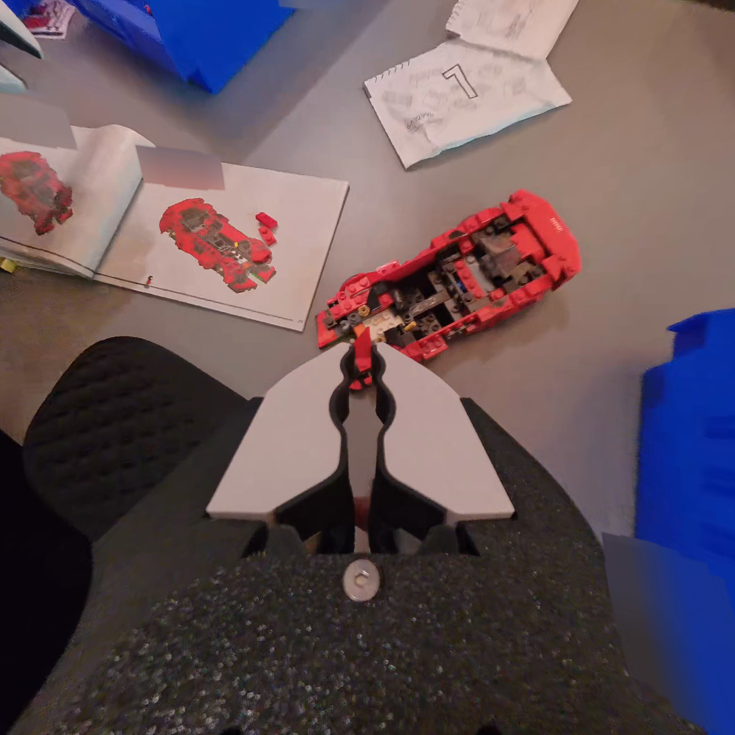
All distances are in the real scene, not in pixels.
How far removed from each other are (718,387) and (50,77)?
0.576 metres

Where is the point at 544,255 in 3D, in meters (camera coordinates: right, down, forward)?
(0.109, -0.069, 0.189)

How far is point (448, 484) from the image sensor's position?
2.71 inches

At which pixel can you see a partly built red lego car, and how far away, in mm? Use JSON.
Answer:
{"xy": [453, 274], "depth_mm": 206}

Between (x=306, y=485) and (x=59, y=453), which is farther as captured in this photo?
(x=59, y=453)

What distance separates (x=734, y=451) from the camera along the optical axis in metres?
0.125

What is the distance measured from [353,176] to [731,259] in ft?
0.877

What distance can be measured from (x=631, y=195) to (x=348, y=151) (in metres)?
0.212

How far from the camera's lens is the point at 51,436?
0.695ft

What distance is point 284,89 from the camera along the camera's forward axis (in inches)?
10.63

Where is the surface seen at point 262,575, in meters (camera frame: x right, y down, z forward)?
(-0.017, 0.034, 0.050)

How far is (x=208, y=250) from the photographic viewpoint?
247 millimetres

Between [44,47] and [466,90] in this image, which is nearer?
[466,90]

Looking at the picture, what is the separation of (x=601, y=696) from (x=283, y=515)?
0.054m

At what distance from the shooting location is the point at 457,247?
0.673 feet

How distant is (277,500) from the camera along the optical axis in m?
0.066

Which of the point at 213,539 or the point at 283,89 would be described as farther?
the point at 283,89

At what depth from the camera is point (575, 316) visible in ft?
0.682
